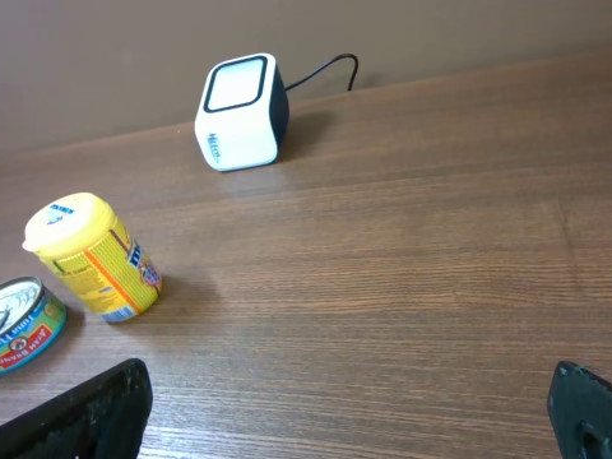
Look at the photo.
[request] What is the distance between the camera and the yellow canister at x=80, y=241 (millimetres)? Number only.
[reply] 276
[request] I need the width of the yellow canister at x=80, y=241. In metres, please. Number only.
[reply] 0.058
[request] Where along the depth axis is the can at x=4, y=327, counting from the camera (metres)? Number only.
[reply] 0.304
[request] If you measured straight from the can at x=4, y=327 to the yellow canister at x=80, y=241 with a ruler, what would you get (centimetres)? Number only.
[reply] 10.4
